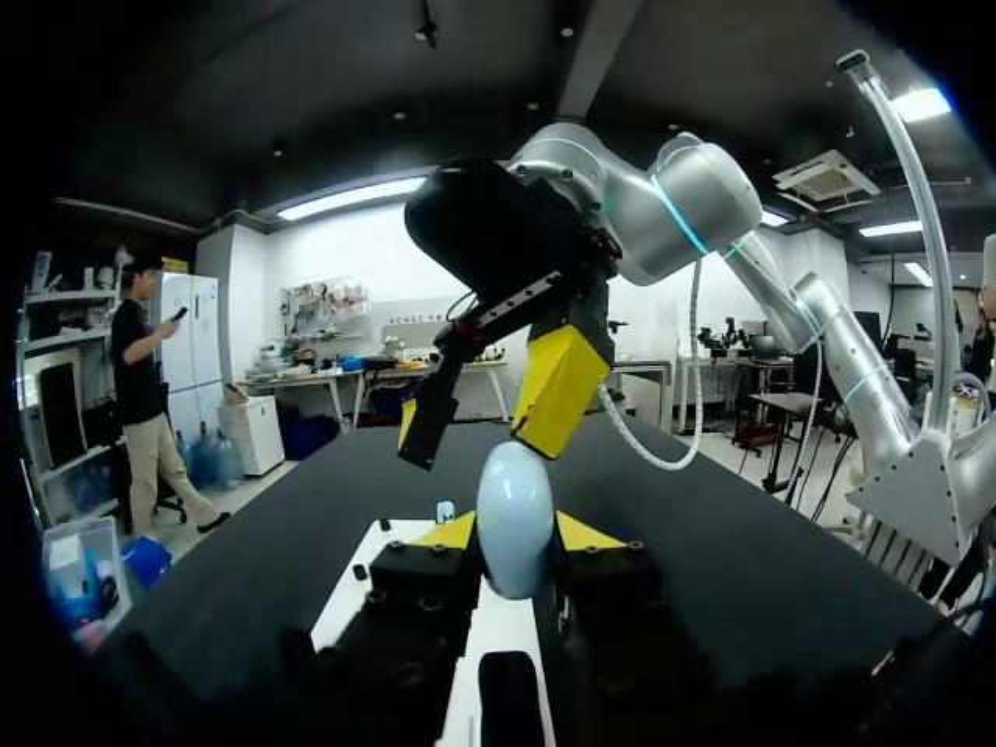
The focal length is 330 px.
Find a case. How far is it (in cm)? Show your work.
Pixel: (514, 519)
Edges: (476, 520), (553, 520)
Span in pixels = 553 - 476 = 77 px
Real span ~ 2.3 cm
Depth = focal length * real span / span in pixels = 330 * 2.3 / 77 = 9.9 cm
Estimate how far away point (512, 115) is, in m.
2.279
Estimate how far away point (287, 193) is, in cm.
224.9
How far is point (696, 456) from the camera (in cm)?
47.0
